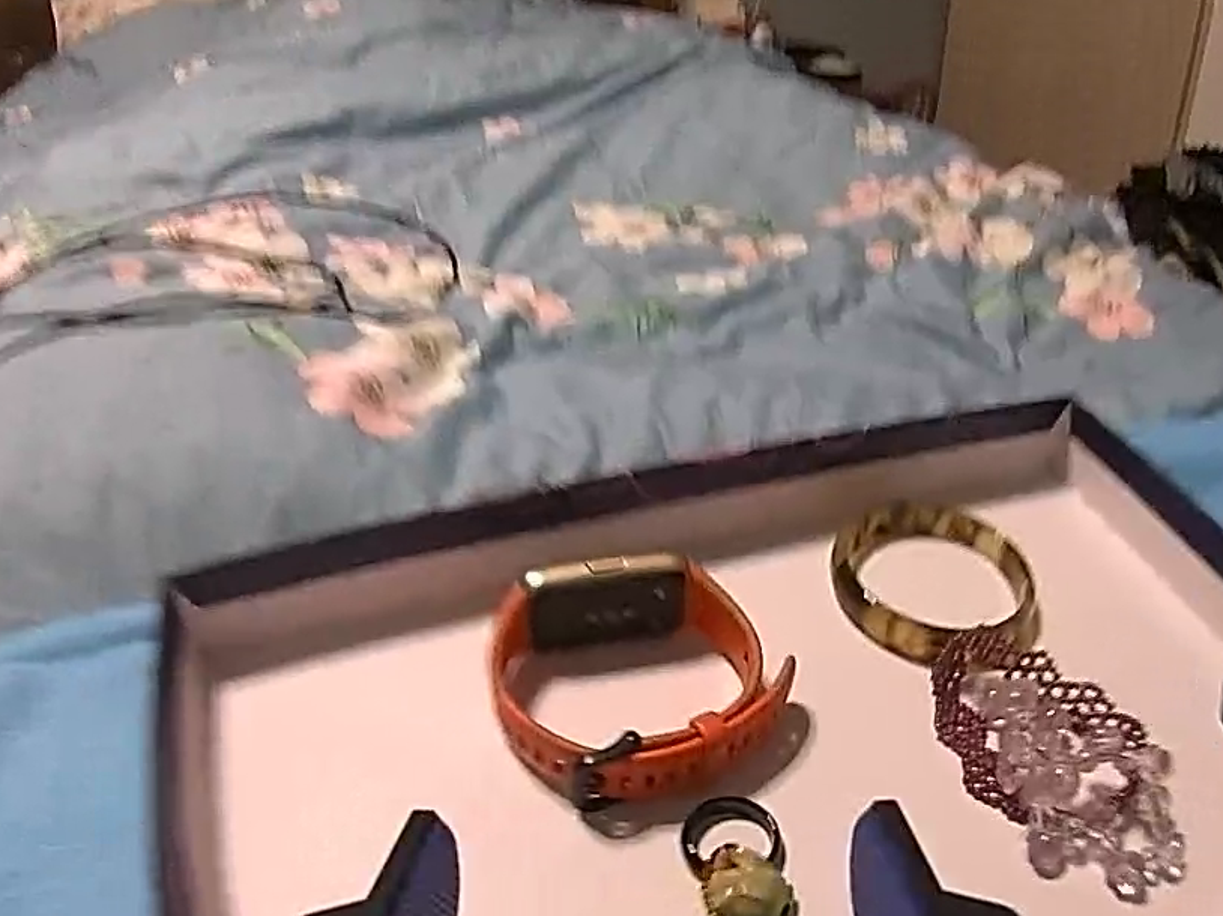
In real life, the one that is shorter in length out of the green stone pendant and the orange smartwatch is the green stone pendant.
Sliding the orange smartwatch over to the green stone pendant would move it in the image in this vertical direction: down.
